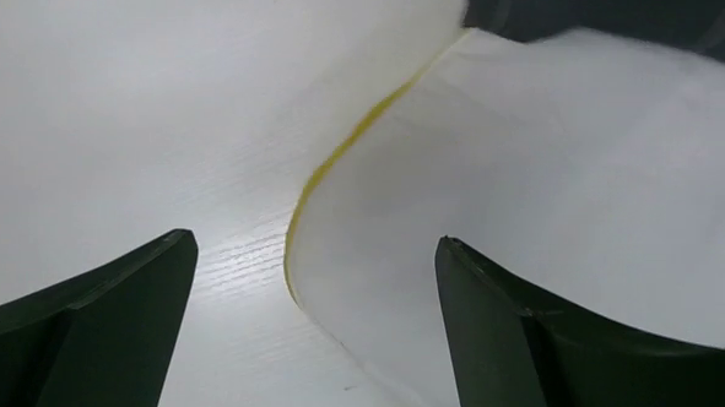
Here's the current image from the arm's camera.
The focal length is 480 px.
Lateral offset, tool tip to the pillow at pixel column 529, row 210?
143 millimeters right to line up with the pillow at pixel column 529, row 210.
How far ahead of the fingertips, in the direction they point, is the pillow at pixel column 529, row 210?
122 millimeters ahead.
